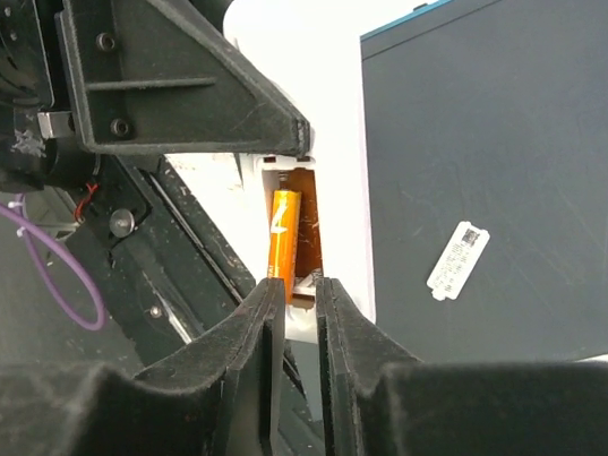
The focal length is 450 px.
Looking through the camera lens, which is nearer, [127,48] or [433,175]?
[127,48]

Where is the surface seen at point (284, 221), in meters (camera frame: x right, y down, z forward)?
(-0.007, -0.002, 0.163)

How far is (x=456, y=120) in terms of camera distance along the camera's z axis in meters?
0.337

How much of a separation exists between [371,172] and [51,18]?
0.803ft

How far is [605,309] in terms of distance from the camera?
0.300m

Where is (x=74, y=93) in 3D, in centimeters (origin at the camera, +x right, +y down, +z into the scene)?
(-8.3, -4.9, 16.3)

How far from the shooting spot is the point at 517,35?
0.324 metres

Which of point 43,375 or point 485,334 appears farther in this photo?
point 485,334

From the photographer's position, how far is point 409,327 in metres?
0.343

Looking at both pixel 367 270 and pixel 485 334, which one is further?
pixel 485 334

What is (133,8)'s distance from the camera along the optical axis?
15.7cm

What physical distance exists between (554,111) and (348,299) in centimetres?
28.2

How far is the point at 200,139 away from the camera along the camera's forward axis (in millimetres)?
161

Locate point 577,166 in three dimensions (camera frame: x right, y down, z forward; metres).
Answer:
(0.196, -0.044, 0.309)

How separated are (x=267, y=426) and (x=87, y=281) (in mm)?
332

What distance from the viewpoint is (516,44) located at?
0.325 metres

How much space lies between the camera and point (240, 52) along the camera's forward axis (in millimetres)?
154

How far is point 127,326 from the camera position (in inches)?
18.70

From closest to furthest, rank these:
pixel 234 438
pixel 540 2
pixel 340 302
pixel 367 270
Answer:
pixel 234 438 < pixel 340 302 < pixel 367 270 < pixel 540 2

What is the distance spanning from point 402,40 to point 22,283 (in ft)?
1.613

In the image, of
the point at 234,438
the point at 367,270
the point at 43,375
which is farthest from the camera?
the point at 367,270

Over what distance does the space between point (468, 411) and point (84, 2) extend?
17.6 cm

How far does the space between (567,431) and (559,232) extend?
32.6 centimetres
